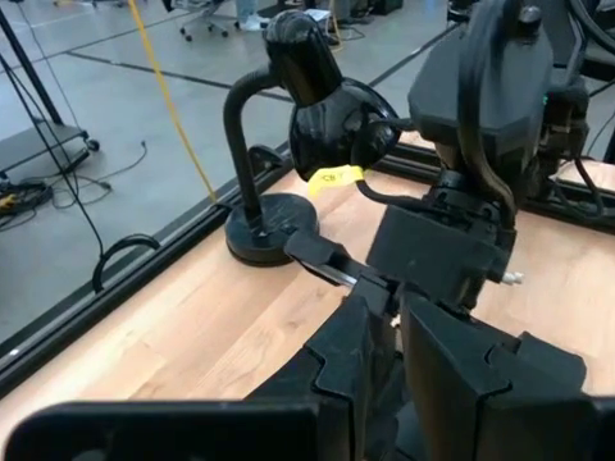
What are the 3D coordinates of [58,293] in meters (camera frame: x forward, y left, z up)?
(1.818, 1.042, -0.267)

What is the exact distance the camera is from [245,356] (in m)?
0.435

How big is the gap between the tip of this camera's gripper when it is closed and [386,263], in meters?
0.092

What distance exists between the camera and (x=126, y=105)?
338.9 cm

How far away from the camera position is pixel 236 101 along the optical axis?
46.7cm

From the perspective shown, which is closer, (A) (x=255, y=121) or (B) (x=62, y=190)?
(B) (x=62, y=190)

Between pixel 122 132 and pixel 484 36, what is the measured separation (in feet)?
10.556

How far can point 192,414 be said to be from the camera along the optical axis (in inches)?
1.41

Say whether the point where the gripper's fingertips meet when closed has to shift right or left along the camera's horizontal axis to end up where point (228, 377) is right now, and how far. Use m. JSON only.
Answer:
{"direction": "left", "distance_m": 0.097}

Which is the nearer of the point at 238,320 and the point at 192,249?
the point at 238,320

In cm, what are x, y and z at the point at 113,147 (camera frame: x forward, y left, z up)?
(283.9, 127.1, 54.4)

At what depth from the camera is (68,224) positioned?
221.5 cm

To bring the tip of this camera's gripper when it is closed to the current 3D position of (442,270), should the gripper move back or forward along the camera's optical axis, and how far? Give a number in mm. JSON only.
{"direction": "forward", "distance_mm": 75}

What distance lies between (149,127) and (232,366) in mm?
2933

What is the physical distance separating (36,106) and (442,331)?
3.598 m

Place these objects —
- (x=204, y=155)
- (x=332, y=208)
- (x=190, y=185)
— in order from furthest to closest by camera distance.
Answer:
(x=204, y=155), (x=190, y=185), (x=332, y=208)

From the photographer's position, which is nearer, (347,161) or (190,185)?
(347,161)

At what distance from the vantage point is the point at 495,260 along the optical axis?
0.607ft

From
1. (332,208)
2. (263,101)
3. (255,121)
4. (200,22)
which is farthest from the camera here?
(200,22)

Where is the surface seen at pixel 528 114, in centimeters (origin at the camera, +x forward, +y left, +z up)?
(17.2, -9.6, 5.0)

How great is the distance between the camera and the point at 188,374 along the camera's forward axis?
428 millimetres

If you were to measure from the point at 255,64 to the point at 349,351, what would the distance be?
4024 millimetres

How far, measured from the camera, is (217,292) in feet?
1.682

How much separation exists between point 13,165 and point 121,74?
1.820 metres

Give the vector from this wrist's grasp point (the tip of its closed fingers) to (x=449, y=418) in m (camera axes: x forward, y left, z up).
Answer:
(-0.038, -0.005, -0.013)

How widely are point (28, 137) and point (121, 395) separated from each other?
9.381ft

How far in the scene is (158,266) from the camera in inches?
21.61
